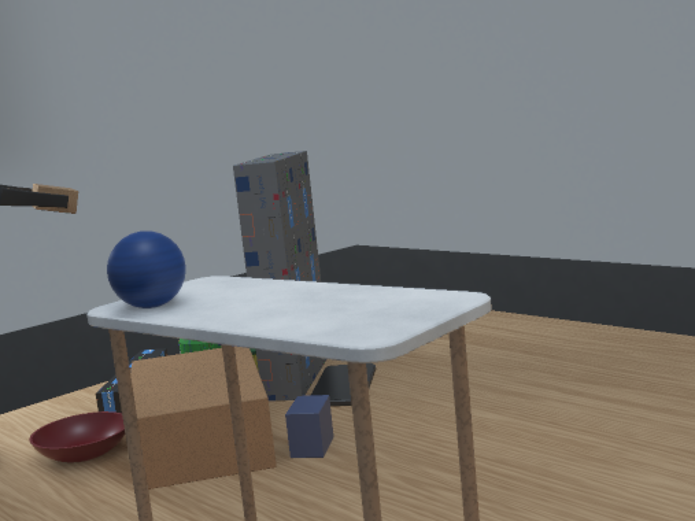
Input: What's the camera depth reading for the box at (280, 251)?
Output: 42.4 inches.
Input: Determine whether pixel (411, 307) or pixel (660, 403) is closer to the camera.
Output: Pixel (411, 307).
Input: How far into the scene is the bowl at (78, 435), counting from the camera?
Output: 40.7 inches.
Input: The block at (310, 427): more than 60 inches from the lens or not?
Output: No.
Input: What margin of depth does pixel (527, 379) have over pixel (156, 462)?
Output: 9.0 inches.
